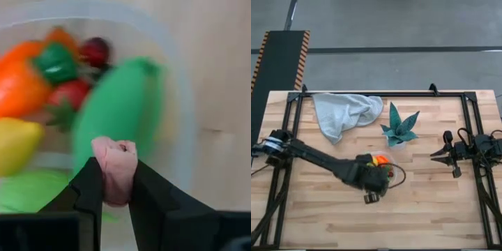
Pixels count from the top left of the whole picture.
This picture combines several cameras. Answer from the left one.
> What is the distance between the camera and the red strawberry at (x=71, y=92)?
7.4 in
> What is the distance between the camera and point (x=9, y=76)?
6.7 in
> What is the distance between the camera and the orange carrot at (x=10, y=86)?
6.7 in
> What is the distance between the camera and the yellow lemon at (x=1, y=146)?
6.7 in
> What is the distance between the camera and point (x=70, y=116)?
7.5 in
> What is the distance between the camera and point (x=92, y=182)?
3.0 in
